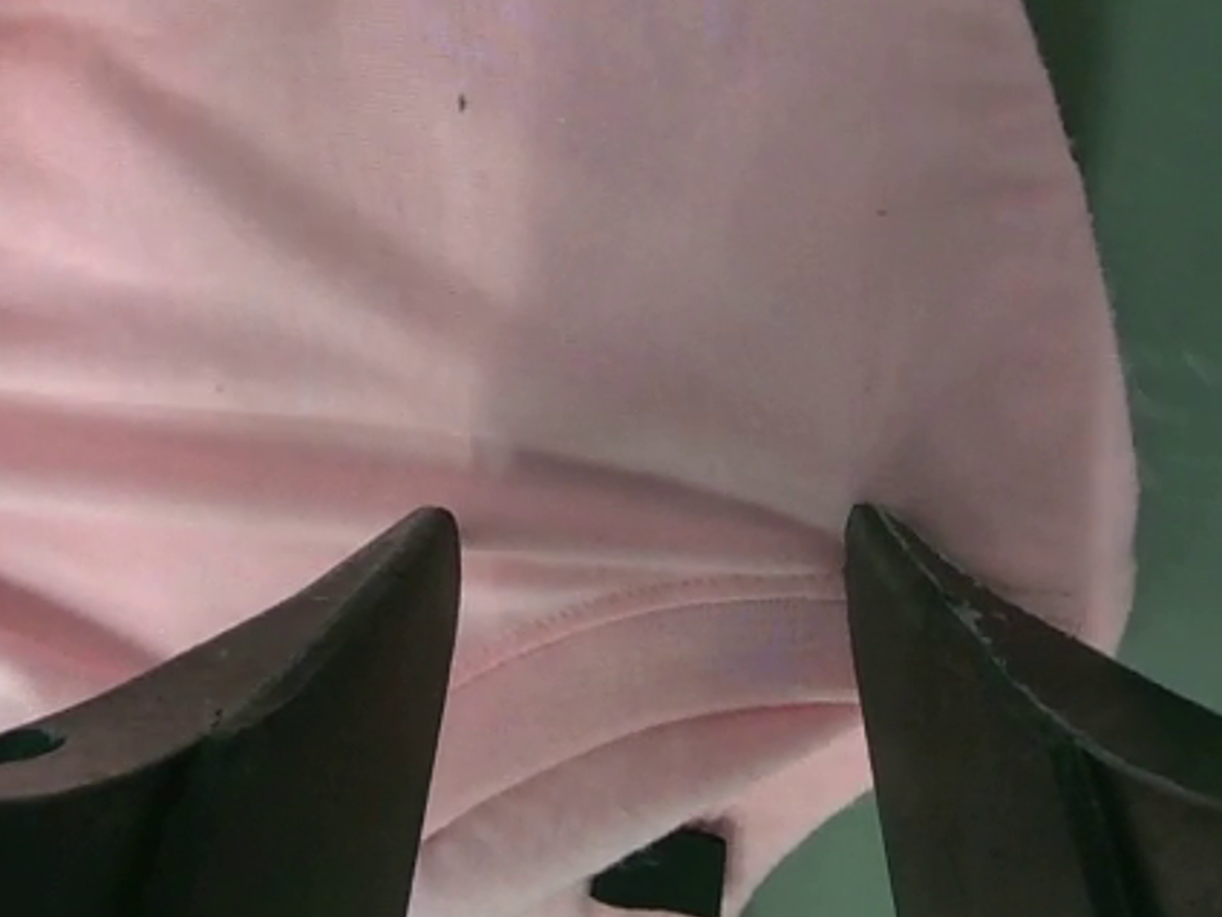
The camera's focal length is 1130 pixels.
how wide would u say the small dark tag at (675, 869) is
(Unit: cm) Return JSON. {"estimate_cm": 1.6}
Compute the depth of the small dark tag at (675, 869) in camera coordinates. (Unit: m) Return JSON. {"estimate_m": 0.173}
